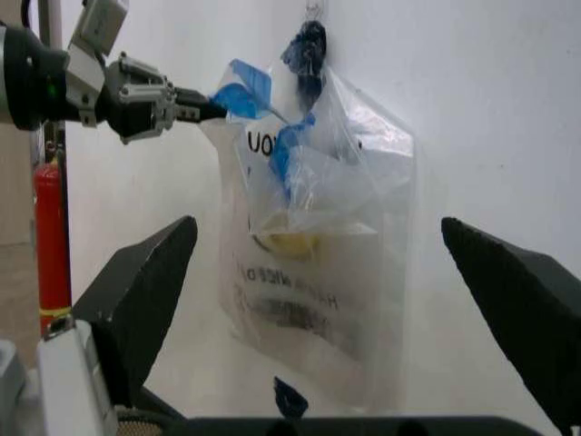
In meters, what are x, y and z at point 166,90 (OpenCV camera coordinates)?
(-0.124, -0.101, 0.304)

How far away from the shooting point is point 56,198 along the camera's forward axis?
872 millimetres

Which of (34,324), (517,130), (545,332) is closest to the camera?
(545,332)

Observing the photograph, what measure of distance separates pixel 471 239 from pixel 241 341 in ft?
1.590

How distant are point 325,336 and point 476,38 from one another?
1.130 feet

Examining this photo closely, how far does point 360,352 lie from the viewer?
412mm

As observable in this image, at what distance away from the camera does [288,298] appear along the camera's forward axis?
1.529 ft

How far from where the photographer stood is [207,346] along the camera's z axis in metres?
0.581

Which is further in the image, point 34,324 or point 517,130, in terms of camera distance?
point 34,324

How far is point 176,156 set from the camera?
0.594 meters

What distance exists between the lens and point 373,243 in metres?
0.378

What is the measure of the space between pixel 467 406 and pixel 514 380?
5.8cm

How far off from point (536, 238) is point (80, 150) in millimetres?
972

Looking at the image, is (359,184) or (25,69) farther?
(359,184)

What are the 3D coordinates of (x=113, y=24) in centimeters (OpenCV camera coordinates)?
(-15.5, -13.2, 26.1)

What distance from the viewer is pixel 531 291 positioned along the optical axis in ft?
0.256

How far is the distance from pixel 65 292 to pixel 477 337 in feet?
3.503

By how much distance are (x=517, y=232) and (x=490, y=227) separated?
0.026 meters

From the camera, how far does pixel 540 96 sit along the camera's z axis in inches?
11.96

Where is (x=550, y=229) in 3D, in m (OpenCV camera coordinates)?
(0.280, 0.007, 0.306)

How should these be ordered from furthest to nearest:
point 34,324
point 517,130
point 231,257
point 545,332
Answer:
point 34,324
point 231,257
point 517,130
point 545,332

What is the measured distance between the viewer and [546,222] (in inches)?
12.11

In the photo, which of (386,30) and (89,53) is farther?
(386,30)
